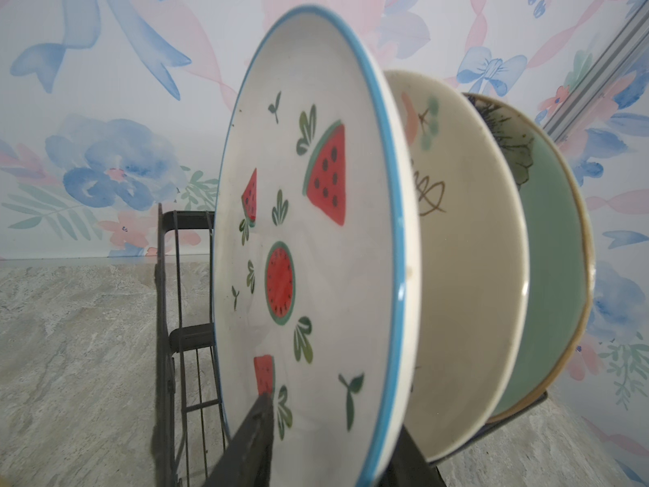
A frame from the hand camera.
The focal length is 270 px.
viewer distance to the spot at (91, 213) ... 407 mm
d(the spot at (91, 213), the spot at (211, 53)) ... 284 mm
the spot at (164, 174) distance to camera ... 407 mm
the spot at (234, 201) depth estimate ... 204 mm
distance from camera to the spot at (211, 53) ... 335 mm
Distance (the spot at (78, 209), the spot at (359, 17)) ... 468 mm
